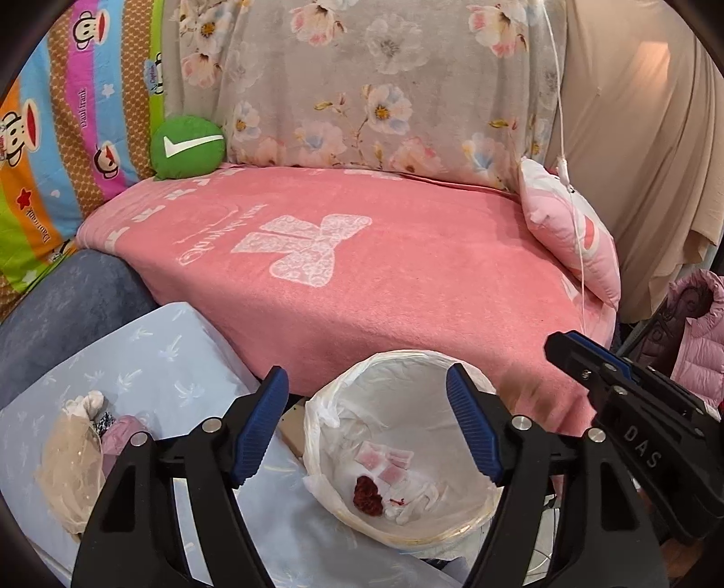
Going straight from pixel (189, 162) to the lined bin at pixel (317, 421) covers 112.9 cm.
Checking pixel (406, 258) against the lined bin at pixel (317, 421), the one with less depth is the lined bin at pixel (317, 421).
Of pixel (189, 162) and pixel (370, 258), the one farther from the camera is pixel (189, 162).
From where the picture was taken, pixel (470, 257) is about 51.8 cm away.
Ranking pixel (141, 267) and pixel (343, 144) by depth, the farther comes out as pixel (343, 144).
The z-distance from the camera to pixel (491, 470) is 6.8 cm.
